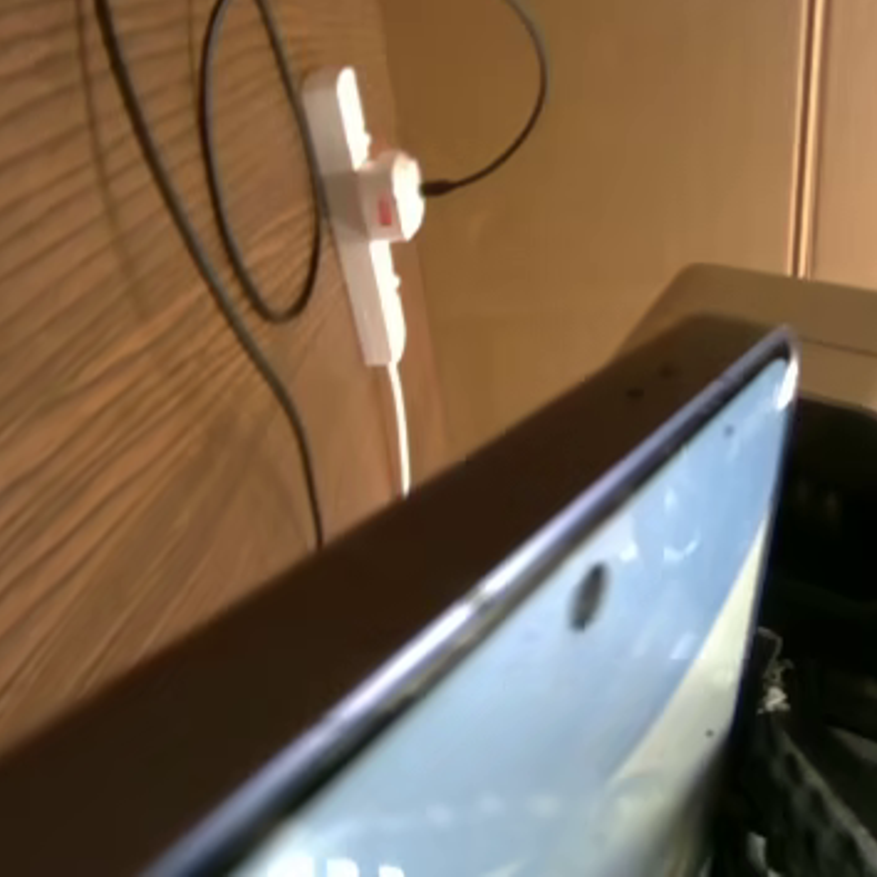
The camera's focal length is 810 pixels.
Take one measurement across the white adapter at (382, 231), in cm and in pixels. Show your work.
Real span ≈ 20.0 cm
Opposite edges: (345, 68), (406, 333)
Apparent span = √((406 − 345)² + (333 − 68)²) = 272 px
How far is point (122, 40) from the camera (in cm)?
28.1
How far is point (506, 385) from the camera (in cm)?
100.6
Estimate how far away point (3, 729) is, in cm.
19.2
